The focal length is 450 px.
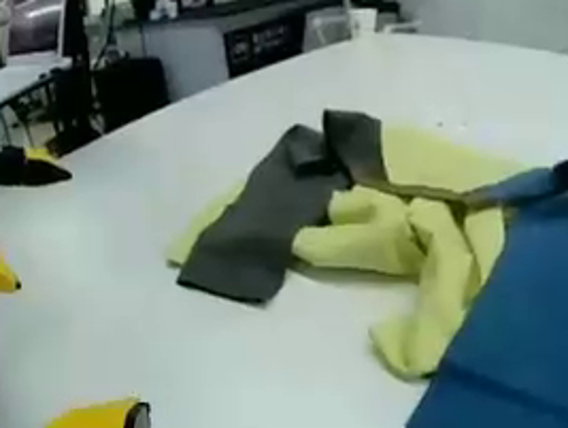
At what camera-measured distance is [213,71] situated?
2.331 meters

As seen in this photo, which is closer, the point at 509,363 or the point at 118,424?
the point at 118,424

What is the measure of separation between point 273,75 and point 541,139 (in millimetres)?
543

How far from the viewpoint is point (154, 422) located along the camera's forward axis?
244mm

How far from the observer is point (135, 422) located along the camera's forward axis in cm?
10.0

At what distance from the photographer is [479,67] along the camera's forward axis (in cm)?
78.9

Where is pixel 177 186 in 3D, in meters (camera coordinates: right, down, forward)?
(-0.122, -0.030, 0.502)

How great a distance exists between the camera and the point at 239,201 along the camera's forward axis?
0.441 metres

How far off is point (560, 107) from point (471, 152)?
0.282m

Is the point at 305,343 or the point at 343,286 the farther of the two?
the point at 343,286

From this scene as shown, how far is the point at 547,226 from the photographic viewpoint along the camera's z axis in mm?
322

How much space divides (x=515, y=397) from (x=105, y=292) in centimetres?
31.8

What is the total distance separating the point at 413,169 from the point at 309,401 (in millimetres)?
270

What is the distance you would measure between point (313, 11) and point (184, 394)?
2631 mm

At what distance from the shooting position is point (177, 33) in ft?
7.764

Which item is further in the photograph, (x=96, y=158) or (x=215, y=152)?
(x=96, y=158)

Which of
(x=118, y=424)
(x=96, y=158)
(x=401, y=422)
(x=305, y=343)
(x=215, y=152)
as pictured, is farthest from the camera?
(x=96, y=158)

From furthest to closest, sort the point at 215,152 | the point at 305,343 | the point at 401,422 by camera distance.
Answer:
the point at 215,152
the point at 305,343
the point at 401,422

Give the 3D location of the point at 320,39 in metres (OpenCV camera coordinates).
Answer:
(0.162, -0.938, 2.304)

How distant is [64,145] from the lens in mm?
3159

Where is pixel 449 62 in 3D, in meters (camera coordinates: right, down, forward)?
(0.325, -0.310, 0.830)

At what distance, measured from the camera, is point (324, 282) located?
328mm

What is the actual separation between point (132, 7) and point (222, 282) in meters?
3.018
